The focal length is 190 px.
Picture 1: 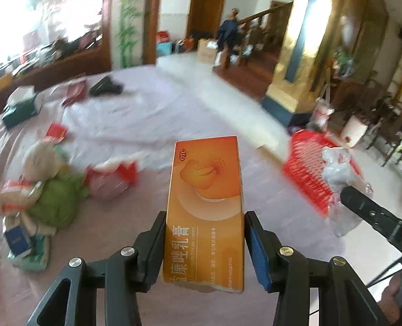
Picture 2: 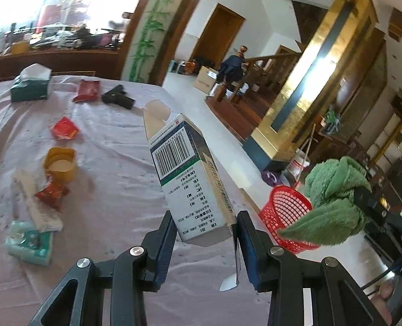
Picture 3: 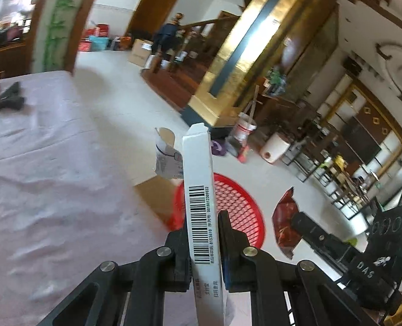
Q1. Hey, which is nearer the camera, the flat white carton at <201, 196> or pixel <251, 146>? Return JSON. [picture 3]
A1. {"estimate": "flat white carton at <201, 196>"}

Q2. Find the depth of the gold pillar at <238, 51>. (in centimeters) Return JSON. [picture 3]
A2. {"estimate_cm": 158.4}

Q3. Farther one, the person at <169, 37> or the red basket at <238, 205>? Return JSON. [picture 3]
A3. {"estimate": "person"}

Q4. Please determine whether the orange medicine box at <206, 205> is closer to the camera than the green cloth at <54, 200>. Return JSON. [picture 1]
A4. {"estimate": true}

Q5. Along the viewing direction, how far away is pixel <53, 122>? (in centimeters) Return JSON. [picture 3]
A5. {"estimate_cm": 33.5}

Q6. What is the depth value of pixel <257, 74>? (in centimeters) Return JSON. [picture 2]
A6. {"estimate_cm": 314.6}

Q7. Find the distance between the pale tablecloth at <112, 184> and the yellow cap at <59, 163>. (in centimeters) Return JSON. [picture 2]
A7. {"estimate_cm": 12.5}

